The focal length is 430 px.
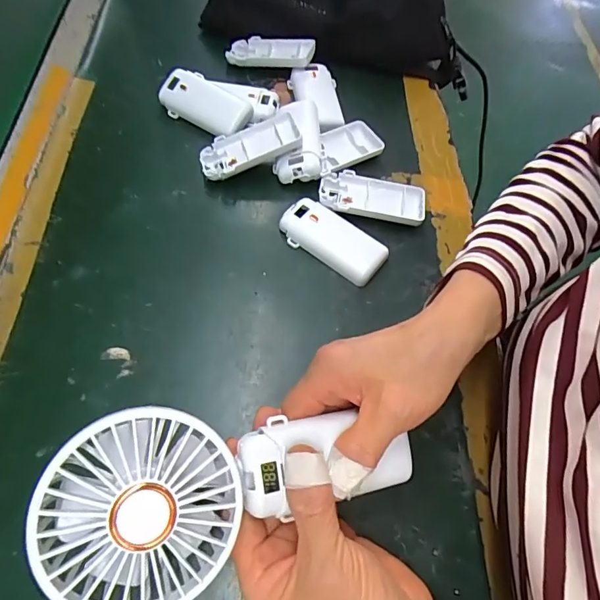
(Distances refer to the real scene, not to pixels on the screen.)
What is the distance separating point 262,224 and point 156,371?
0.16m

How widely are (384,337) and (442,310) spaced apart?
0.04 m

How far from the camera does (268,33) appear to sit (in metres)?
0.50

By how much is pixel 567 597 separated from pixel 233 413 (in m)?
0.21

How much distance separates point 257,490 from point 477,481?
0.16 m

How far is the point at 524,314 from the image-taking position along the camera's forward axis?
10.81 inches

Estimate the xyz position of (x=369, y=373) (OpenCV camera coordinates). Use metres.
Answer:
(0.035, 0.037, 0.220)

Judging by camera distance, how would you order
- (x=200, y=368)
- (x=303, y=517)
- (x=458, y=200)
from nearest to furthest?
(x=303, y=517) < (x=200, y=368) < (x=458, y=200)

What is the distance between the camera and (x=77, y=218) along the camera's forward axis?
0.37m

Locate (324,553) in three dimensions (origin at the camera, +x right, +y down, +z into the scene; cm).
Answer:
(1.0, 11.0, 18.8)

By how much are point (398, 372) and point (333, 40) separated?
0.41m

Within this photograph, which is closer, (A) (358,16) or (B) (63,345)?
(B) (63,345)

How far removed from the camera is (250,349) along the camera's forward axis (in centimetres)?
32.7

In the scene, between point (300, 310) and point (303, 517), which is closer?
point (303, 517)

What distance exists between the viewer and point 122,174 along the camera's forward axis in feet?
1.33

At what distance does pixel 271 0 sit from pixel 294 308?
36.0cm

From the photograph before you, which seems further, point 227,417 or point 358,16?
point 358,16

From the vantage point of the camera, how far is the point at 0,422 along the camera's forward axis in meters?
0.29

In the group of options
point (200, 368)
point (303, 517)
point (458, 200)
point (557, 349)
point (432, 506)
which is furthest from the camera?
point (458, 200)

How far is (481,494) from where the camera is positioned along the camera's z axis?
29.0cm

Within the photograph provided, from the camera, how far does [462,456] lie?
30.1 cm

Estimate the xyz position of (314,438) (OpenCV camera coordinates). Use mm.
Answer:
(7, 71, 224)

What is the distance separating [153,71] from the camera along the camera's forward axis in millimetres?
490
